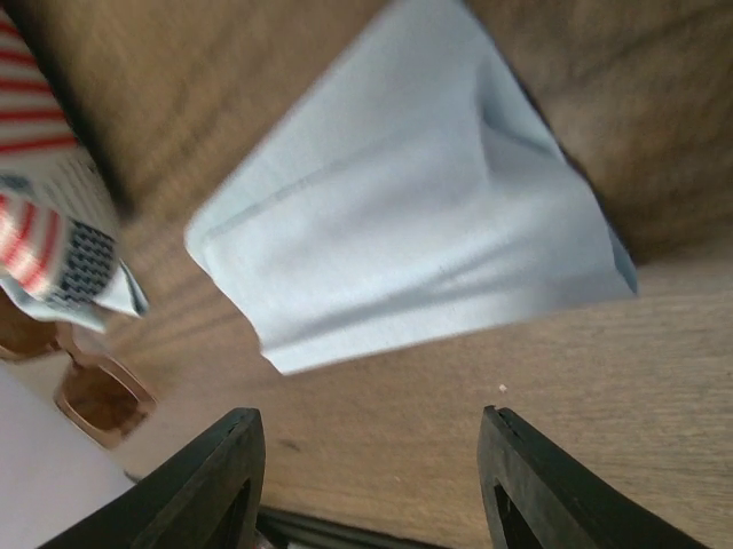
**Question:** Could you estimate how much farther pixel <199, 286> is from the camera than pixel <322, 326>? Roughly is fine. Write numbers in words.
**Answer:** three centimetres

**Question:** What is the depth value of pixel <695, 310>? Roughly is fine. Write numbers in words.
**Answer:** nine centimetres

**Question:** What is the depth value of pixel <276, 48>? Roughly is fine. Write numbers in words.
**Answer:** ten centimetres

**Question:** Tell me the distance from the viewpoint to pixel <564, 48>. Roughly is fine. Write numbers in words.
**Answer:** eight centimetres

